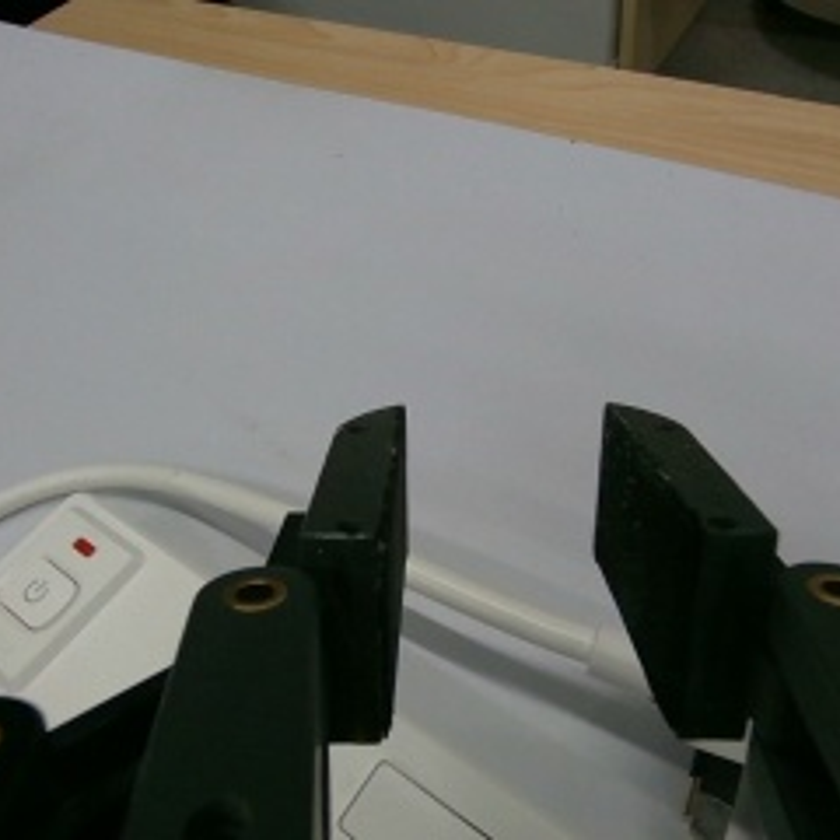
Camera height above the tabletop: 17.5 centimetres
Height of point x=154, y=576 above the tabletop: 2.6 centimetres
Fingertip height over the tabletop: 8.2 centimetres
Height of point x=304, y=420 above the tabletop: 0.0 centimetres
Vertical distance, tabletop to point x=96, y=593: 2.7 centimetres
